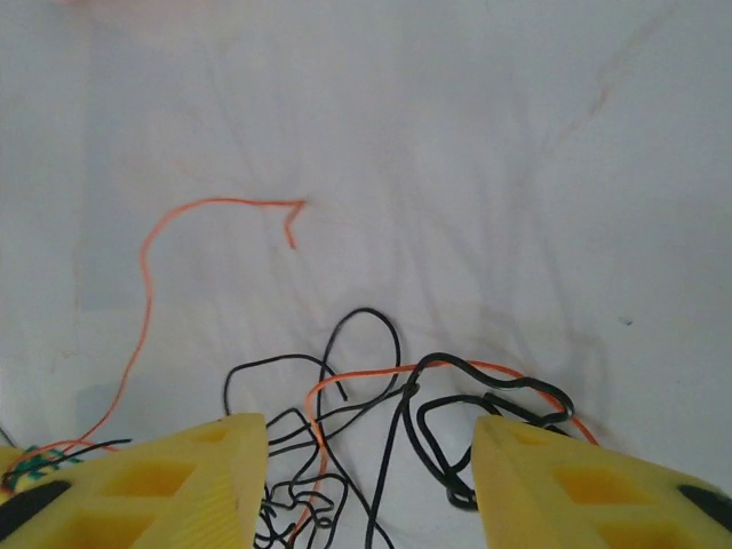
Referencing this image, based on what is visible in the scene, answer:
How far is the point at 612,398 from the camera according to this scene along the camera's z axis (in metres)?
0.13

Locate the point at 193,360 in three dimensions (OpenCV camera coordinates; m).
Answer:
(-0.099, 0.050, 0.262)

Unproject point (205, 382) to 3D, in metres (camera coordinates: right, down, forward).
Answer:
(-0.090, 0.062, 0.256)

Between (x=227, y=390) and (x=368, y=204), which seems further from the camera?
(x=227, y=390)

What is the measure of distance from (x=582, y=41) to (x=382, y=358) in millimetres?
127

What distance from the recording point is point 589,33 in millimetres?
129

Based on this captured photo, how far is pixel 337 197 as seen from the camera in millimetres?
189

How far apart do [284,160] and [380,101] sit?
0.06 metres

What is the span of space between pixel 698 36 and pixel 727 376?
0.09 m

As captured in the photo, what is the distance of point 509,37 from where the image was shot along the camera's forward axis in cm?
14.3

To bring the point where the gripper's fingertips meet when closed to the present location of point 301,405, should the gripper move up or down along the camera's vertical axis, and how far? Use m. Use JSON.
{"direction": "down", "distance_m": 0.028}

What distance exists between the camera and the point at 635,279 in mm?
126

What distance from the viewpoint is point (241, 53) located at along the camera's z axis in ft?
0.72

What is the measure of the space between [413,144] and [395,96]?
0.02 meters

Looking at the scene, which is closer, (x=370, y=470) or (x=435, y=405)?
(x=435, y=405)

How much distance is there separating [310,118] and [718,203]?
14.9 cm

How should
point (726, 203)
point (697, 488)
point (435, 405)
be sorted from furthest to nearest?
point (435, 405), point (726, 203), point (697, 488)

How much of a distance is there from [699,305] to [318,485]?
16.6cm

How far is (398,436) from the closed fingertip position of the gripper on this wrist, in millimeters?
90

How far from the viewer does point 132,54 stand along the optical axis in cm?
28.3

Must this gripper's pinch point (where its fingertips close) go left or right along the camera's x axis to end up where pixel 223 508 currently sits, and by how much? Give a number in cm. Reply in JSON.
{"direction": "left", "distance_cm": 2.3}

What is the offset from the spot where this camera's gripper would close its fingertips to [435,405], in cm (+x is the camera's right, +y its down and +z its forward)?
(2.5, 1.4, 7.0)

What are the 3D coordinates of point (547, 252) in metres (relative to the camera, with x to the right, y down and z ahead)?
(0.057, -0.007, 0.140)

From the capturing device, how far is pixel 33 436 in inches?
17.45

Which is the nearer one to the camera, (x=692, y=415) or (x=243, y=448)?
(x=243, y=448)

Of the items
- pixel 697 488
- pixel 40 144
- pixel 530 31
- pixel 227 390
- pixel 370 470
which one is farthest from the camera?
pixel 40 144

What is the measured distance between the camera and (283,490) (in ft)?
0.73
